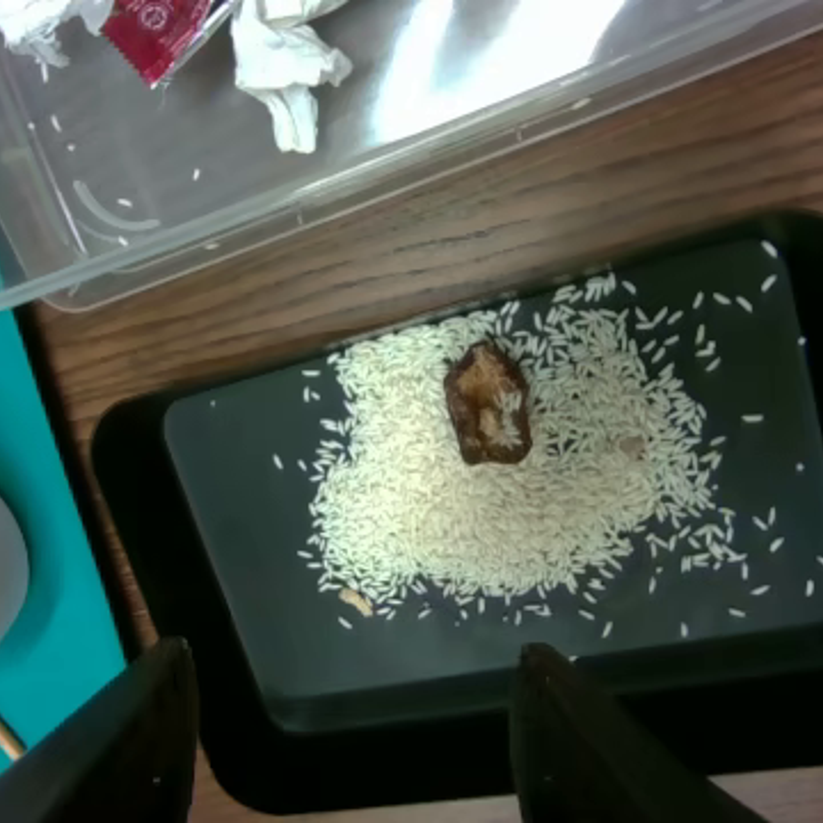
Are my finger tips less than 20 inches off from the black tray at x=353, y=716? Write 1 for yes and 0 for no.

1

